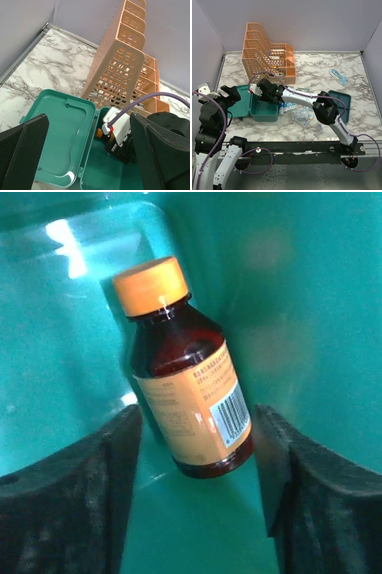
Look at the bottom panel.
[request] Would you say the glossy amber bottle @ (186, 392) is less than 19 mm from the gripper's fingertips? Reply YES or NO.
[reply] YES
